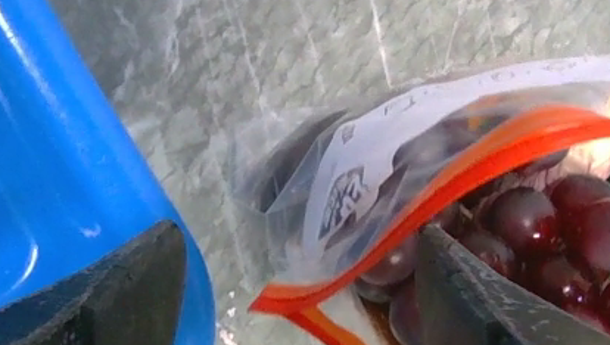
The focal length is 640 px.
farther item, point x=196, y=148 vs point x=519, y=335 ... Point x=196, y=148
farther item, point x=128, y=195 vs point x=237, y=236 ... Point x=237, y=236
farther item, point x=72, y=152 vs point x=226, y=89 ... Point x=226, y=89
